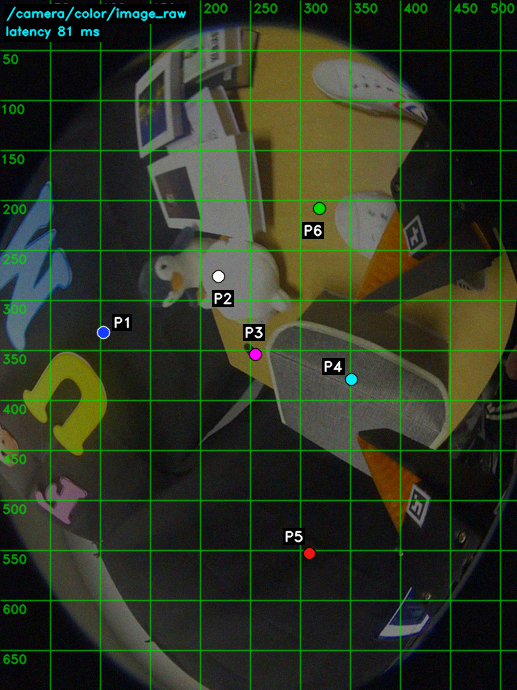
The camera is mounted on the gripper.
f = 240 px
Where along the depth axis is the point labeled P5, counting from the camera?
Close to 65 cm.

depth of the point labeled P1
49 cm, roughly.

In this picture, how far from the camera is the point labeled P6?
It's about 29 cm away.

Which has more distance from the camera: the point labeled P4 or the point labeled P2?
The more distant is the point labeled P2.

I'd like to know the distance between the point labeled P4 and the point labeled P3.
They're about 53 cm apart.

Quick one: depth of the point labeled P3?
Roughly 73 cm from the viewpoint.

